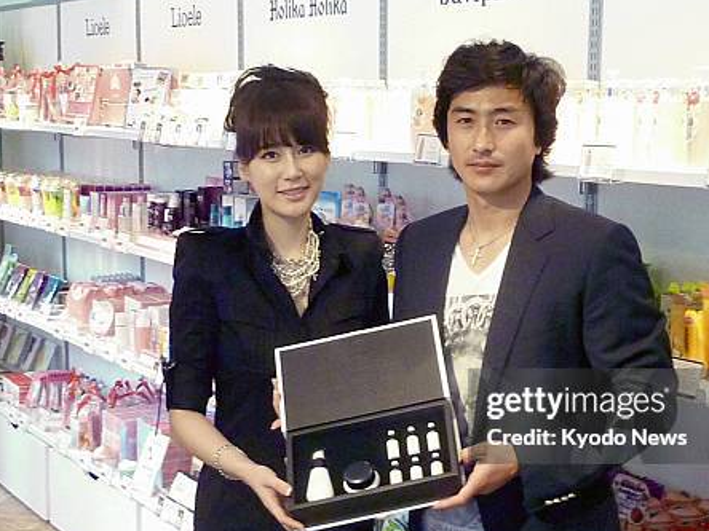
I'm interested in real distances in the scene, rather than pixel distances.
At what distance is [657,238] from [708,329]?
55 cm

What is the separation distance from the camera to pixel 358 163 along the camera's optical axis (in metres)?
4.13

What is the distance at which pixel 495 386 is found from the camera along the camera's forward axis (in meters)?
2.01

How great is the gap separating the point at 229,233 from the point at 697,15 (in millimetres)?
1321

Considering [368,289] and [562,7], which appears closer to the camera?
[368,289]

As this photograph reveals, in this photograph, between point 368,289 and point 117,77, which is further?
point 117,77

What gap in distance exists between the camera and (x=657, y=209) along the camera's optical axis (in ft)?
9.86

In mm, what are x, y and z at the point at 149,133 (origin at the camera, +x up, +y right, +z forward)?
(506, -783, 4452)

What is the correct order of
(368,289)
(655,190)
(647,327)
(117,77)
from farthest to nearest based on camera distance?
(117,77)
(655,190)
(368,289)
(647,327)

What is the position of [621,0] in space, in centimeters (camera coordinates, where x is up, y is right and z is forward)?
(69, 70, 302)

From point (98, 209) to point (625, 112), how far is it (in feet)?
9.98

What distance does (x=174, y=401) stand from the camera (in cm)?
228

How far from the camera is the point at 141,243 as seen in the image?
461 cm

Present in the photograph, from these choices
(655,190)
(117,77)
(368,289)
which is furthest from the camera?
(117,77)

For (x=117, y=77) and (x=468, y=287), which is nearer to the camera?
(x=468, y=287)

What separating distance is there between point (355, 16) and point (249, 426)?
7.11ft

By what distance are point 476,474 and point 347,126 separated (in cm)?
178

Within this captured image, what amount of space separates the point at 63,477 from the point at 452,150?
3694mm

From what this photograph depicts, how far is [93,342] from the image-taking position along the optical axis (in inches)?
198

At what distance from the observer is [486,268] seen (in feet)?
6.84

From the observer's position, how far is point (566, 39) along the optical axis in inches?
126

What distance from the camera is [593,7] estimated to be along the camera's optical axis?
3110 millimetres

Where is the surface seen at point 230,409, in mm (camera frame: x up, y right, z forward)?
(-285, -246, 2296)
